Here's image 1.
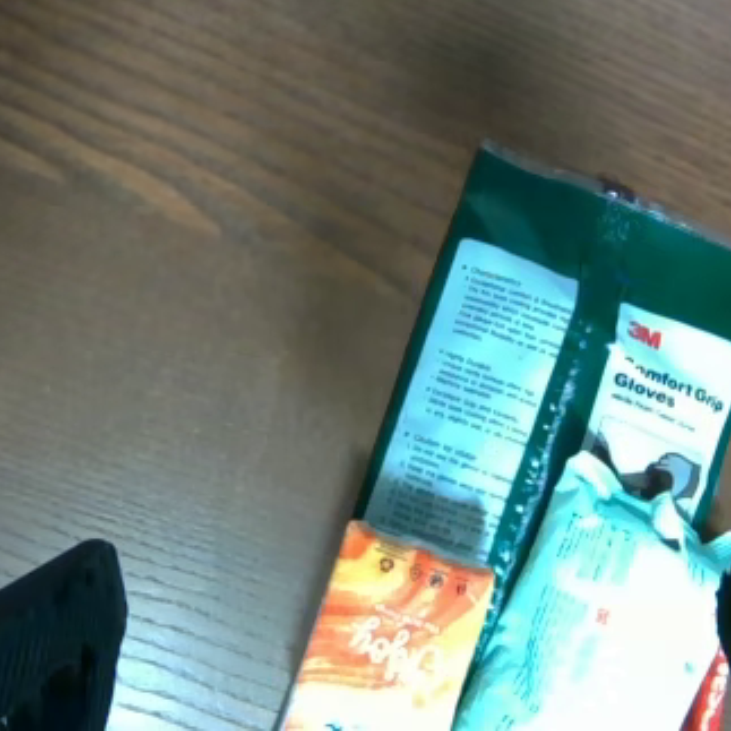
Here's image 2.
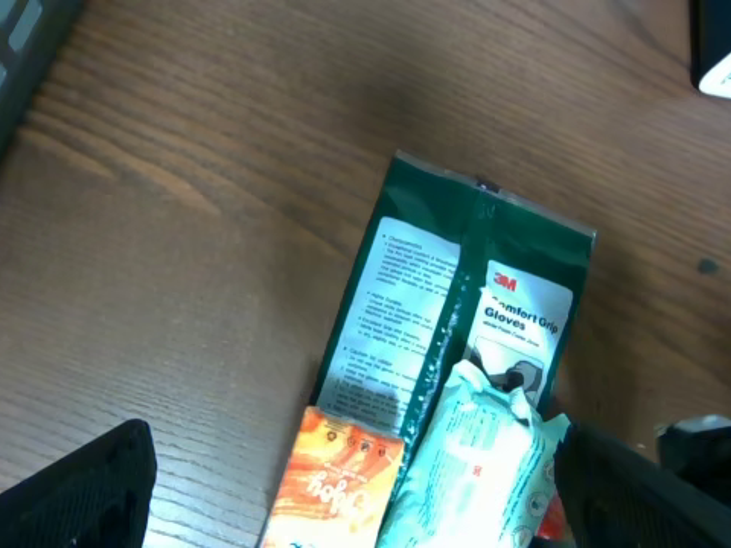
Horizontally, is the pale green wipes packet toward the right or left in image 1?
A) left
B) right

B

